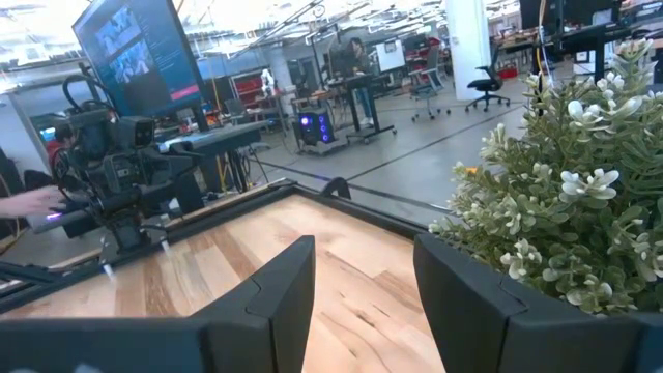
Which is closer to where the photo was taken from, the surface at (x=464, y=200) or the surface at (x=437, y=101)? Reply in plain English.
That would be the surface at (x=464, y=200).
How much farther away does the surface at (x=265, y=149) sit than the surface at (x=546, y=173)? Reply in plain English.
By about 548.0 cm.
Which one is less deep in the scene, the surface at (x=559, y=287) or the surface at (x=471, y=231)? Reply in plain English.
the surface at (x=559, y=287)
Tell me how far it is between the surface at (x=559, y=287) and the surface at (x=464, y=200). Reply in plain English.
Just about 8.8 cm.
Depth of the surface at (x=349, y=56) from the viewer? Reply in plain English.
That's 491.2 cm.
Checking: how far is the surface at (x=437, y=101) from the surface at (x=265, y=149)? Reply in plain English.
Roughly 306.1 cm in a straight line.
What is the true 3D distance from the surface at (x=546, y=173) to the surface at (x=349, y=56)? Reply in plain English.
Approximately 511.5 cm.
